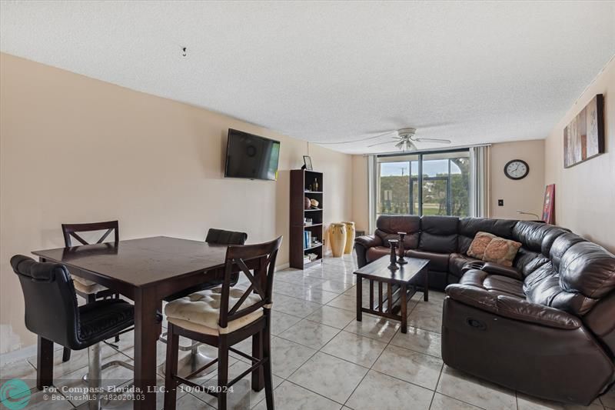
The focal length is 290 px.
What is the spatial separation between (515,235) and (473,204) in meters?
2.24

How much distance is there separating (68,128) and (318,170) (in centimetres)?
419

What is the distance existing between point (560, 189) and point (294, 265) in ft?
13.3

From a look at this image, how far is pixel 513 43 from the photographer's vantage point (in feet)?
6.54

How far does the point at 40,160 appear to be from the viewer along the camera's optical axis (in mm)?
2355

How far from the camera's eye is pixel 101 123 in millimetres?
2705

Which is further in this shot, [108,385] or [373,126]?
[373,126]

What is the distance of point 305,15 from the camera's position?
1684 millimetres

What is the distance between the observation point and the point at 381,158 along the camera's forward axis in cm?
713

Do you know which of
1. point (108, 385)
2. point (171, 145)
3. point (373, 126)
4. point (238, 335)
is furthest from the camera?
point (373, 126)

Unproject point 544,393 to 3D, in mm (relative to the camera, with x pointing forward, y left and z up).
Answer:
(1763, -1456, -1156)

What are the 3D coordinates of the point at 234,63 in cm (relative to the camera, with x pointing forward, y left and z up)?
(231, 58, 114)

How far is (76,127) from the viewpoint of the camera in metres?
2.55

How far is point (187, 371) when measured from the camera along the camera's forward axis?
6.89 ft

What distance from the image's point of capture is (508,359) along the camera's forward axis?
185 cm

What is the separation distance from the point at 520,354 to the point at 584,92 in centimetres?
277

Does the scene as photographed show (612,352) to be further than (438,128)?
No

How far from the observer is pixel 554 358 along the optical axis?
1717mm

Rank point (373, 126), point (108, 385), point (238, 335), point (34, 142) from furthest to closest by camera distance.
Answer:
point (373, 126) > point (34, 142) > point (108, 385) > point (238, 335)

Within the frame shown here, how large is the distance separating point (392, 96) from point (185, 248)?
2.52 meters

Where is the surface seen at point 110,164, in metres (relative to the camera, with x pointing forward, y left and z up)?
(2.76, 1.90, 0.39)

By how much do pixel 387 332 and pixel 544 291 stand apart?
1.30m

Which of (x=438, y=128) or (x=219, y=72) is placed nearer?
(x=219, y=72)
